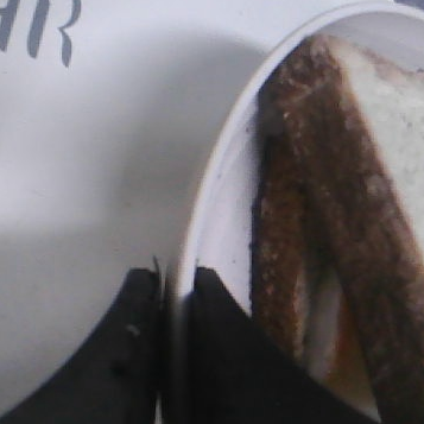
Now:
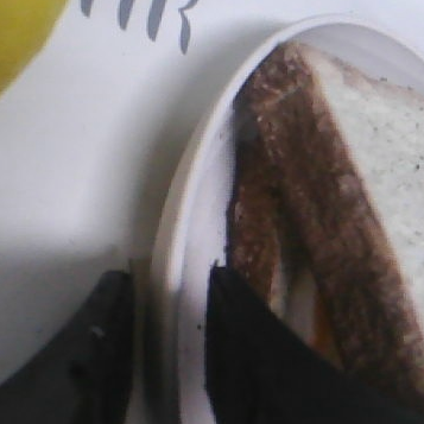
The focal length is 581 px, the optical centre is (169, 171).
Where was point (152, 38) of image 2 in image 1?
[33, 56]
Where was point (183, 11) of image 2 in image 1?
[63, 29]
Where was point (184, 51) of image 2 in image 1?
[67, 65]
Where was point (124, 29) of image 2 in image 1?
[4, 50]
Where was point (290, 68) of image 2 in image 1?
moved
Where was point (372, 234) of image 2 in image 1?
moved
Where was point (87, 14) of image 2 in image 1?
out of view
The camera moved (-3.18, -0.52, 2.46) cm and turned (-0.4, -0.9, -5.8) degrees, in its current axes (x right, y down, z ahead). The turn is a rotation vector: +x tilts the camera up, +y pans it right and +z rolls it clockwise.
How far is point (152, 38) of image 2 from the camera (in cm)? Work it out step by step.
In image 1: (33, 56)
Lens distortion: small
Without the rotation = (33, 56) rotated by (0.4, 0.9, 5.8) degrees = (55, 40)
Parallax in x = 55 - 152 = -97 px
Pixels from centre = 55 - 169 = -114 px
Depth = (focal length × move right - pixels from centre × move ahead) / parallax = (581 × (-3.18) - (-114) × 2.46) / (-97) = (-1847.58 - (-280.44)) / (-97) = -1567.14 / (-97) = 16.2 cm
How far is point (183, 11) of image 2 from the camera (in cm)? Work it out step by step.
In image 1: (63, 29)
Lens distortion: small
Without the rotation = (63, 29) rotated by (0.4, 0.9, 5.8) degrees = (87, 16)
Parallax in x = 87 - 183 = -96 px
Pixels from centre = 87 - 169 = -82 px
Depth = (focal length × move right - pixels from centre × move ahead) / parallax = (581 × (-3.18) - (-82) × 2.46) / (-96) = (-1847.58 - (-201.72)) / (-96) = -1645.86 / (-96) = 17.1 cm
